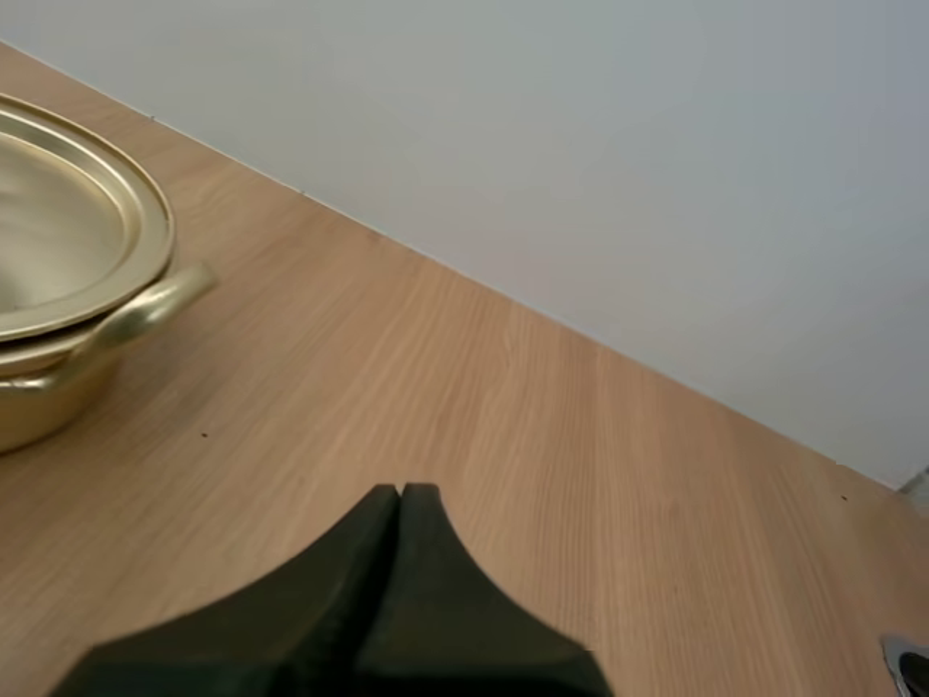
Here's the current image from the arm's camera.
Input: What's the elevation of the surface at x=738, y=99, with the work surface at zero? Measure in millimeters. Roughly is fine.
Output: 212 mm
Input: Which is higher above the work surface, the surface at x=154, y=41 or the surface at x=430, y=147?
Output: the surface at x=430, y=147
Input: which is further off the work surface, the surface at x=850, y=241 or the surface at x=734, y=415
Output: the surface at x=850, y=241
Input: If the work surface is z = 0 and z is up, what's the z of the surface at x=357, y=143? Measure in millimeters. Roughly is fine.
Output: 62 mm
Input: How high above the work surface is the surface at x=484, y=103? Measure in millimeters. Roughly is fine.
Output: 134 mm
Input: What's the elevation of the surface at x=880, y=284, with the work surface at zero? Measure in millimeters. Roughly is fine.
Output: 151 mm
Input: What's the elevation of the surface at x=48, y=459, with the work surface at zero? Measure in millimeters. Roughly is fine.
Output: 0 mm
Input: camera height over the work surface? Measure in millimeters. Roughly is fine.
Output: 221 mm
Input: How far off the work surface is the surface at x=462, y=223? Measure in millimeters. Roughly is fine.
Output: 41 mm
